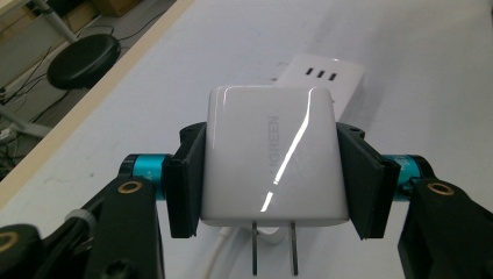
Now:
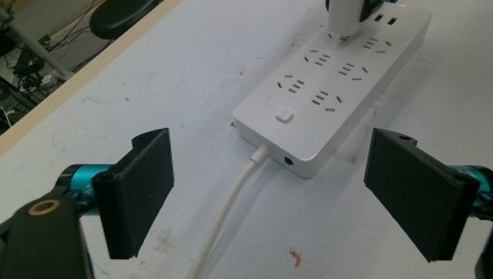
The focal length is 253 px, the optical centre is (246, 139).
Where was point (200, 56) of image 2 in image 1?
[161, 120]
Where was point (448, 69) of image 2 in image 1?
[386, 115]
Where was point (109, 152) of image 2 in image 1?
hidden
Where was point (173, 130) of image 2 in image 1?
hidden
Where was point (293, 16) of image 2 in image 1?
[246, 71]
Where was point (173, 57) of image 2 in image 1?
[135, 124]
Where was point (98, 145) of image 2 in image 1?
hidden
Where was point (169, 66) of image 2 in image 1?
[131, 134]
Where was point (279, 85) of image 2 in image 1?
hidden
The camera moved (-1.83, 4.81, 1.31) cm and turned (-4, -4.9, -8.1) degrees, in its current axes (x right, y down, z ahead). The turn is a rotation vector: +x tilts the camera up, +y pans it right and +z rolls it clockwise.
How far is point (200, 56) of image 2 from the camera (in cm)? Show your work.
Match in image 1: (161, 120)
Lens distortion: small
Without the rotation = (161, 120) rotated by (4, 4.9, 8.1) degrees = (188, 93)
Shift in y = 93 - 56 = 37 px
Pixels from centre = 93 - 139 = -46 px
Depth = (focal length * move down - pixels from centre * move ahead) / shift = (253 * 4.81 - (-46) * 1.31) / 37 = (1216.93 - (-60.26)) / 37 = 1277.19 / 37 = 34.5 cm
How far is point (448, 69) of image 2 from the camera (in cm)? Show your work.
Match in image 1: (386, 115)
Lens distortion: small
Without the rotation = (386, 115) rotated by (4, 4.9, 8.1) degrees = (420, 118)
Shift in y = 118 - 69 = 49 px
Pixels from centre = 118 - 139 = -21 px
Depth = (focal length * move down - pixels from centre * move ahead) / shift = (253 * 4.81 - (-21) * 1.31) / 49 = (1216.93 - (-27.51)) / 49 = 1244.44 / 49 = 25.4 cm
